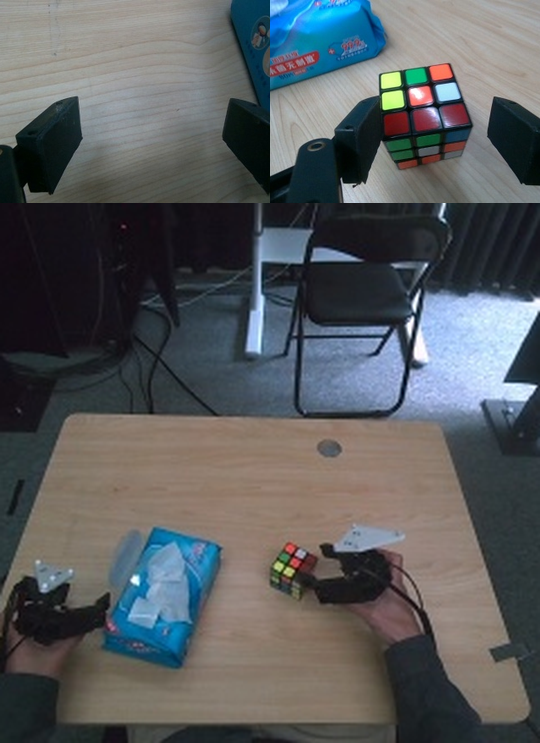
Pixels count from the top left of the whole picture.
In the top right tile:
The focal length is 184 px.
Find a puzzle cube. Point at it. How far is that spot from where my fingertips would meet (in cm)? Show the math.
Where the fingertips would meet: pixel (431, 112), depth ≈ 11.2 cm
Puzzle cube: pixel (423, 111), depth ≈ 11.7 cm
Forward = object depth - fingertip depth = 11.7 - 11.2 = 0.5 cm
Right of the fingertips ≈ -0.5 cm
Down from the fingertips ≈ 0.0 cm
Distance = sqrt(forward^2 + right^2 + down^2) = sqrt(0.5^2 + (-0.5)^2 + 0.0^2) = 0.7 cm
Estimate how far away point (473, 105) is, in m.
0.184
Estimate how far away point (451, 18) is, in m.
0.281
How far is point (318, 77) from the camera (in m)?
0.222
